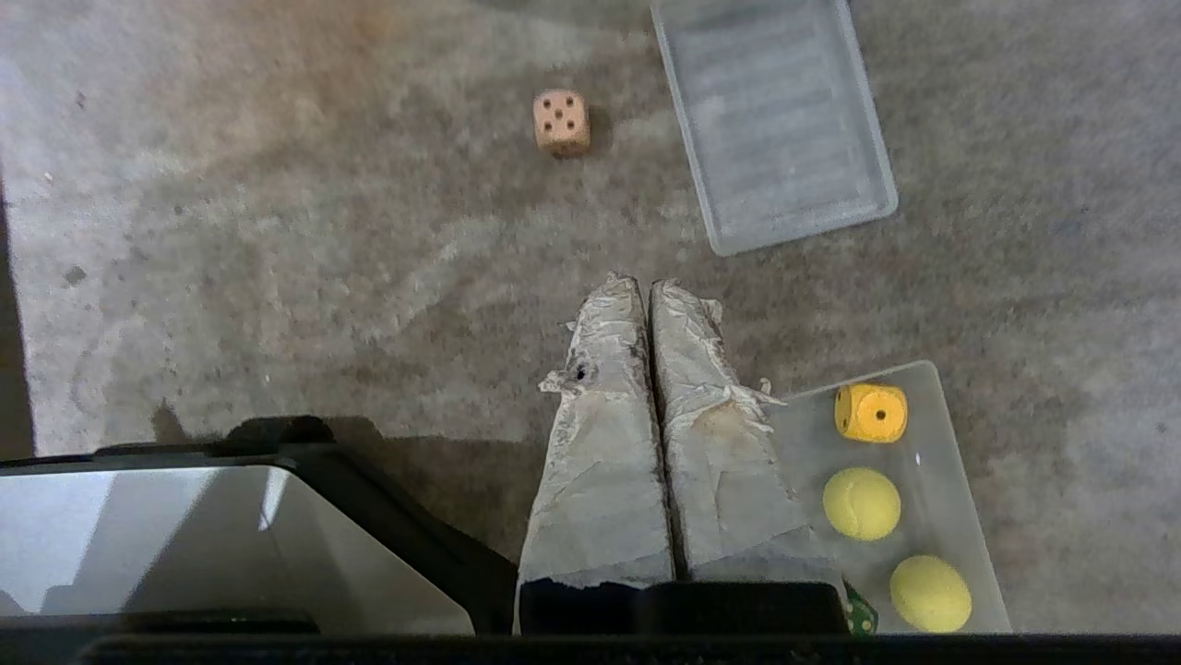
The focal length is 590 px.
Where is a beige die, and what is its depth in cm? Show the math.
Position in the image: (562, 121)
Edge pixels: (558, 90), (565, 156)
Apparent size = sqrt((565 - 558)^2 + (156 - 90)^2) = 66 px
True size: about 6.1 cm
Depth = focal length * true size / apparent size = 590 * 6.1 / 66 = 54.5 cm
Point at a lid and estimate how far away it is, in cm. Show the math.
Position in the image: (774, 121)
Edge pixels: (681, 132), (868, 84)
Apparent size = sqrt((868 - 681)^2 + (132 - 84)^2) = 193 px
True size: about 18.9 cm
Depth = focal length * true size / apparent size = 590 * 18.9 / 193 = 57.8 cm
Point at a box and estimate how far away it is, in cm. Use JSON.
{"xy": [932, 434], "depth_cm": 53.0}
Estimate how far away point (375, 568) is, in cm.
36.9
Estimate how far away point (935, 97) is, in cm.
58.0
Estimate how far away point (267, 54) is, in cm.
63.5
